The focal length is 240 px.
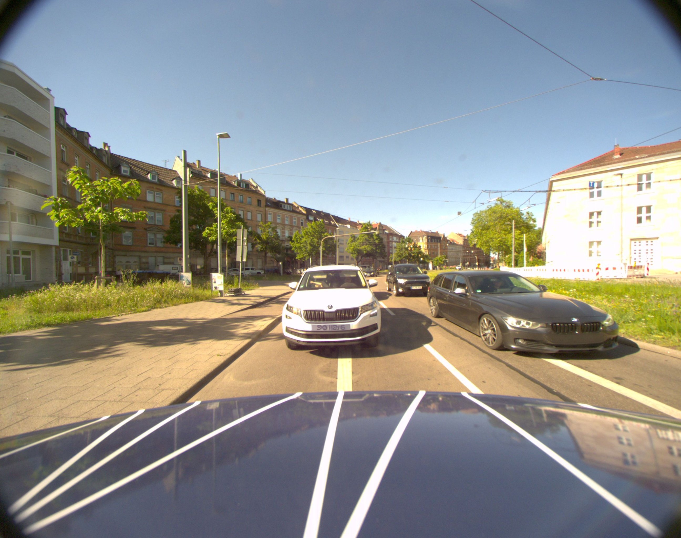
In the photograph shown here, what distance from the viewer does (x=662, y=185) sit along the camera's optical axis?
2517 centimetres

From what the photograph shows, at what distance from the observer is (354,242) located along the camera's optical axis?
61.1 m

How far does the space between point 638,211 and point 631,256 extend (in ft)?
17.8

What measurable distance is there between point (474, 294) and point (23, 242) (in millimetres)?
34095

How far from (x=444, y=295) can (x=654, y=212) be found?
121 ft

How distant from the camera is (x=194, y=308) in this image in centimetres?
966

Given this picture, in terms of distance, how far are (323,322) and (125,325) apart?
6.32 meters

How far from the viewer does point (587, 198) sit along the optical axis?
1130 inches

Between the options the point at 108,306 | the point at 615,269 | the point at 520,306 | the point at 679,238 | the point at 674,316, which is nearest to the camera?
the point at 520,306

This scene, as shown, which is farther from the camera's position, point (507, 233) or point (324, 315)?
point (507, 233)

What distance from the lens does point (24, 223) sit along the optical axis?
22.7 meters

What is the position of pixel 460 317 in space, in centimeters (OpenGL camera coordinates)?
(264, -102, -533)

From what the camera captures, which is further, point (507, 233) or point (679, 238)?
point (507, 233)

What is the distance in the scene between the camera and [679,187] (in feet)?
80.4

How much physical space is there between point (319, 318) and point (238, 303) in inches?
335

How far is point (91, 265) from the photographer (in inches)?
1188

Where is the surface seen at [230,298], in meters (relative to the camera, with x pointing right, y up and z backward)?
(-5.94, -1.44, -12.69)

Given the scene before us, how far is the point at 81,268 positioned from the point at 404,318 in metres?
37.8

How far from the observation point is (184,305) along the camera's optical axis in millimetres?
9977

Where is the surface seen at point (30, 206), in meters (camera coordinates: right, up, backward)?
(-27.34, 5.76, -20.98)

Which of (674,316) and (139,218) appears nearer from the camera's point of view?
(674,316)

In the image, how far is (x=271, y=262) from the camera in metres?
57.7

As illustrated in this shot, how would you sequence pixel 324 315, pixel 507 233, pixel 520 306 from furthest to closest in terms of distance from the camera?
pixel 507 233 → pixel 520 306 → pixel 324 315
